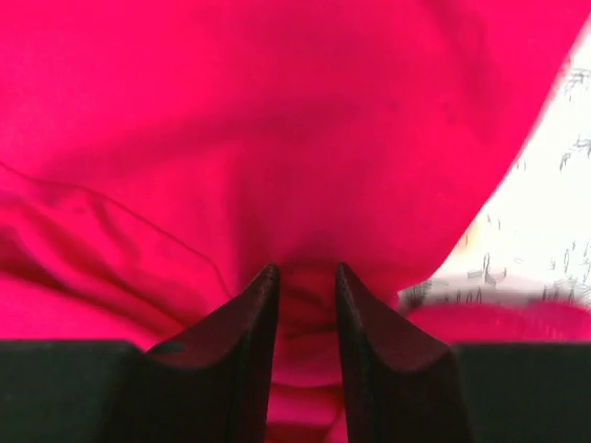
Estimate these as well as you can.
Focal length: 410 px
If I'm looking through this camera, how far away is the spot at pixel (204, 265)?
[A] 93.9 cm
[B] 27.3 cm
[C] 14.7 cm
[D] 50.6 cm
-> [C] 14.7 cm
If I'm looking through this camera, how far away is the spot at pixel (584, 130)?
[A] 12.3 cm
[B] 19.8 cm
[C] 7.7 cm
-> [A] 12.3 cm
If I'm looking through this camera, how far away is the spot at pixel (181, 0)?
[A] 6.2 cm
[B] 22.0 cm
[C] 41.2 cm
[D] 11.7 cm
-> [D] 11.7 cm
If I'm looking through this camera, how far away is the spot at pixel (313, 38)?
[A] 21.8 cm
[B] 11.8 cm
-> [B] 11.8 cm
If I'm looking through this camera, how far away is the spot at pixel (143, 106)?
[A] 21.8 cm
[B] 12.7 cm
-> [B] 12.7 cm
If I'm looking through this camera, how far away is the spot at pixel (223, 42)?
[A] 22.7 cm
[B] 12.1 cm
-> [B] 12.1 cm
